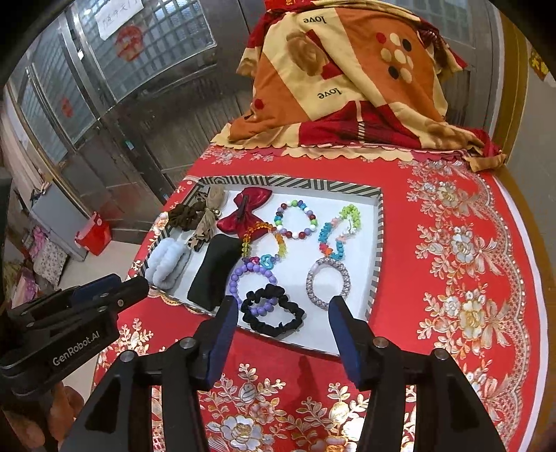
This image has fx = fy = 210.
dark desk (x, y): not found
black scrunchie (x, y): [273, 311]
